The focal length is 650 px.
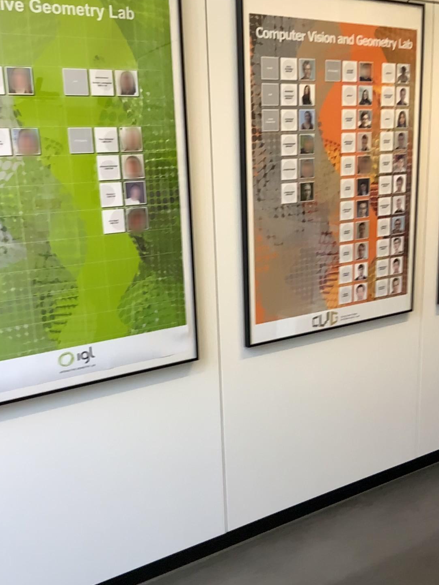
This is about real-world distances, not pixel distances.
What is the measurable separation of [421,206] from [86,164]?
5.29 feet

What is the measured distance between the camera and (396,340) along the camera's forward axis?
3.02m

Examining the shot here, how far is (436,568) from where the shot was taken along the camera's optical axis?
2.46m

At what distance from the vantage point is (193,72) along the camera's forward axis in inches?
87.3

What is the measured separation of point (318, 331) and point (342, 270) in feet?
0.90

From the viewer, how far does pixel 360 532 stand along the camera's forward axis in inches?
107

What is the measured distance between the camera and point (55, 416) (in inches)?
84.7

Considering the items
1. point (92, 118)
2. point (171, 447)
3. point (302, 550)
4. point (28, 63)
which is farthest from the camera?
point (302, 550)

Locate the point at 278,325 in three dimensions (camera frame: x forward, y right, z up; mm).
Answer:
(2597, 236, -132)

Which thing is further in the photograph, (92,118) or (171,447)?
(171,447)

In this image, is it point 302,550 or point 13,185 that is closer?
point 13,185

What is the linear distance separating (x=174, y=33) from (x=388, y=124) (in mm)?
1040

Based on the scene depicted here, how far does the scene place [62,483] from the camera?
86.8 inches

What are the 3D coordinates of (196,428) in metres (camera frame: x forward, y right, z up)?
(2.47, -0.09, -0.52)

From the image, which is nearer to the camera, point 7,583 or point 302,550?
point 7,583

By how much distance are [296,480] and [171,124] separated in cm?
160

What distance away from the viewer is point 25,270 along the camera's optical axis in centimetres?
199

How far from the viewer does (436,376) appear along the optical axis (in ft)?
10.6

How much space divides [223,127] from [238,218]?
1.09 ft

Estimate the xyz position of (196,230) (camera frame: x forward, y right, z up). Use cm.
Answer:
(233, -8, 22)

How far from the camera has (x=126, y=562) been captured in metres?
2.40

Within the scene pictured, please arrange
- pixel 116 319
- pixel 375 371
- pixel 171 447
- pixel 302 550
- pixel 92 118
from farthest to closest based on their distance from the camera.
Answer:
pixel 375 371 > pixel 302 550 > pixel 171 447 > pixel 116 319 > pixel 92 118

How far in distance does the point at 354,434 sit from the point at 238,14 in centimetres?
185
